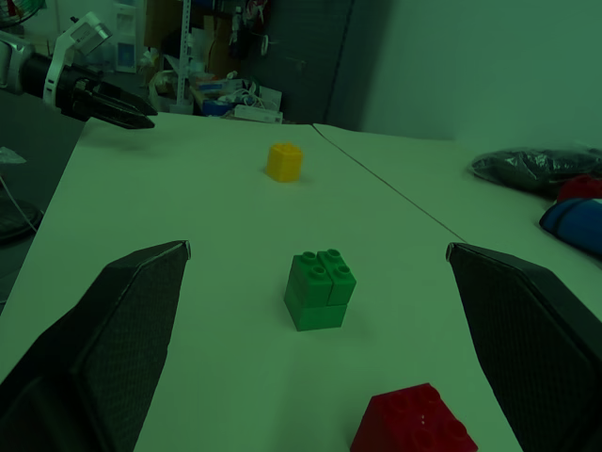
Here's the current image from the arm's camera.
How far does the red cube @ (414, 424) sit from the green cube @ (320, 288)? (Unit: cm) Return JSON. {"result_cm": 9.1}
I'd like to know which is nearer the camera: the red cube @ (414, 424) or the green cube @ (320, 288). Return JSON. {"result": "red cube"}
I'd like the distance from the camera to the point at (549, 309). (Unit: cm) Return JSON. {"result_cm": 6.5}
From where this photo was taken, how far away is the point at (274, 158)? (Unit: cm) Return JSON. {"result_cm": 44.5}
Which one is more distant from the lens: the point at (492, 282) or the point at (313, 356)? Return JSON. {"result": "point at (313, 356)"}
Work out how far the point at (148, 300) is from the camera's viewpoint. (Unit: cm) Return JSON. {"result_cm": 7.5}
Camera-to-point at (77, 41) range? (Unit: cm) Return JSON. {"result_cm": 41.5}
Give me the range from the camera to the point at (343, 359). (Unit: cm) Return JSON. {"result_cm": 21.9}
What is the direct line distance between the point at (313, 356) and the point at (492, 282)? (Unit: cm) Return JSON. {"result_cm": 15.4}
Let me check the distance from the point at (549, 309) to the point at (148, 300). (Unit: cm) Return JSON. {"result_cm": 7.5}
